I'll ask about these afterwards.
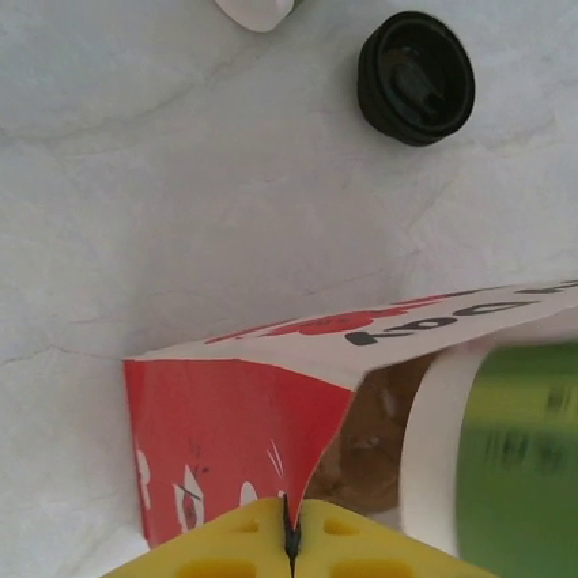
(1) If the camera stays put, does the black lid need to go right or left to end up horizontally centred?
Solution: left
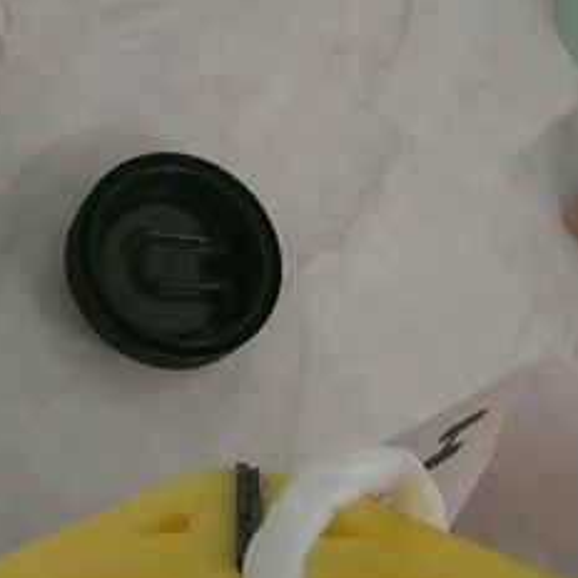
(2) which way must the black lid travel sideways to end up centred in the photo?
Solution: right
